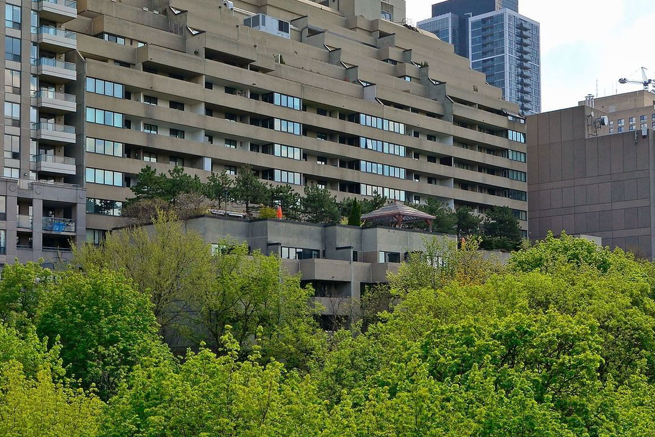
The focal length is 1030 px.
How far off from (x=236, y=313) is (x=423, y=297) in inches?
612

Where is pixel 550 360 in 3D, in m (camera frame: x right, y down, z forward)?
(8.75, 5.56, 40.91)

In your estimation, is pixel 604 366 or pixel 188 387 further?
pixel 604 366

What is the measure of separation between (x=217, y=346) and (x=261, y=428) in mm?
38993

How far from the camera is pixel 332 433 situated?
31.8m

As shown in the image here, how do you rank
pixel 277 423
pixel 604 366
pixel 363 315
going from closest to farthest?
pixel 277 423, pixel 604 366, pixel 363 315

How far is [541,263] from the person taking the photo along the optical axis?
7332 centimetres

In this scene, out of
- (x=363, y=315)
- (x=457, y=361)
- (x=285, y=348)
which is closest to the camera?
(x=457, y=361)

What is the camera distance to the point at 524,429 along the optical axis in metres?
34.6

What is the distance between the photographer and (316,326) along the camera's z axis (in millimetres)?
71319

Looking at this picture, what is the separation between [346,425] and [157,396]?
6889mm

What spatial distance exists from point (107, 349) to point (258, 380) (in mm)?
25607

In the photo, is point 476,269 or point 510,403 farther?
point 476,269

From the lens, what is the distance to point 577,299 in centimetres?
5701

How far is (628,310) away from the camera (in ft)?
177

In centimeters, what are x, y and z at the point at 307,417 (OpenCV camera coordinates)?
(-64, 615, 3207)

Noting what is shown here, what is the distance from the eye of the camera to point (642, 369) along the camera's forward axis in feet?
163

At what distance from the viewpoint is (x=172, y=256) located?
71578mm

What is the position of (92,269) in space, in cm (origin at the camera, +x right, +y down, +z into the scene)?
(-1518, 332, 6606)

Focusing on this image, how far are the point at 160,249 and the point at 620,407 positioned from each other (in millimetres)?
40792

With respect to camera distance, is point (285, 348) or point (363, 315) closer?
point (285, 348)

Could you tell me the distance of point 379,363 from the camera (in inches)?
1937

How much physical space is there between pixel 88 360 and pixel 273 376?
25276 millimetres
